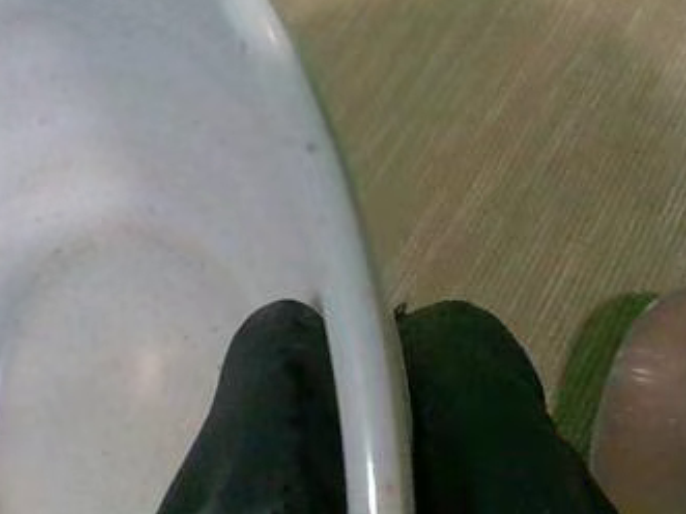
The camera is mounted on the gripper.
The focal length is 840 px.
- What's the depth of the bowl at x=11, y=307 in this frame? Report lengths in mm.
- In camera coordinates, the bowl at x=11, y=307 has a depth of 148 mm.
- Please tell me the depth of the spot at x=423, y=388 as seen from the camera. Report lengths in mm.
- The distance from the camera to the spot at x=423, y=388 is 72 mm.
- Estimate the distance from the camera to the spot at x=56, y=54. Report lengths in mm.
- Relative to the camera, the spot at x=56, y=54 sits at a depth of 127 mm.
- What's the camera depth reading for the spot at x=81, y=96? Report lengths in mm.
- In camera coordinates, the spot at x=81, y=96 has a depth of 129 mm.
